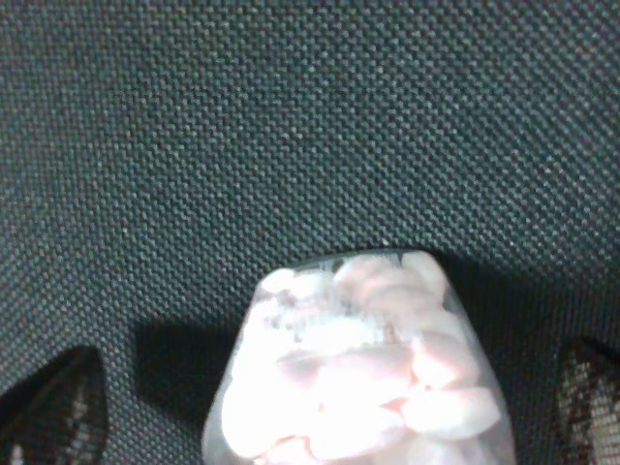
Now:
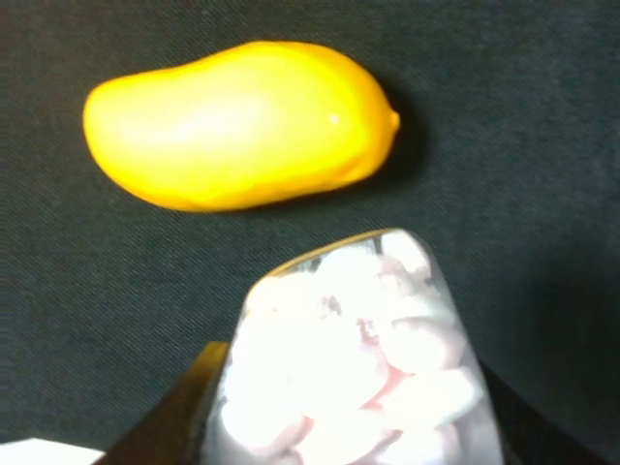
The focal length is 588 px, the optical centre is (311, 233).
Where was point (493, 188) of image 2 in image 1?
out of view
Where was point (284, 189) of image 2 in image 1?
out of view
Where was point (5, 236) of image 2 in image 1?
out of view
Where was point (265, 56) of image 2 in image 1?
out of view
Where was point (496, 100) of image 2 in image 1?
out of view
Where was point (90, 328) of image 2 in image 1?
out of view
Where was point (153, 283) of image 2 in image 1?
out of view
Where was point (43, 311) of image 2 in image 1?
out of view
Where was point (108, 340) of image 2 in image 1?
out of view
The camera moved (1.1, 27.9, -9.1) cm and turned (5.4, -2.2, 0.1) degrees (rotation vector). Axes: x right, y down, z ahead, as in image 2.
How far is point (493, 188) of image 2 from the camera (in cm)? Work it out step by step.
Match in image 1: out of view, so can't triangulate
Estimated depth ≈ 26.7 cm
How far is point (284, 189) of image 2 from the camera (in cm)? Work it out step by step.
Match in image 1: out of view, so can't triangulate
Estimated depth ≈ 23.1 cm
